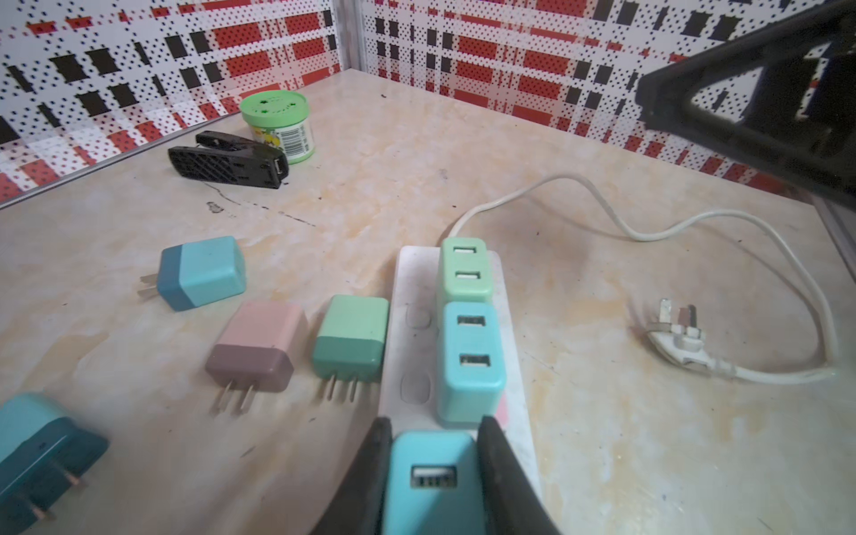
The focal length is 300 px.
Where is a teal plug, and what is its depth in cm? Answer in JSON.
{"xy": [435, 498], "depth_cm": 7.5}
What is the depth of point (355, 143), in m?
0.383
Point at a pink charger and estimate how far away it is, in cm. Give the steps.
Pixel: (260, 346)
Edge pixels: (219, 339), (291, 375)
Apparent size = √((291 − 219)² + (375 − 339)²) = 80 px
Physical size ≈ 4.5 cm
Distance = focal length × physical size ÷ apparent size = 300 × 4.5 ÷ 80 = 16.9 cm
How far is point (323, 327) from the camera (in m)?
0.184
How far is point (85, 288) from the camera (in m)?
0.222
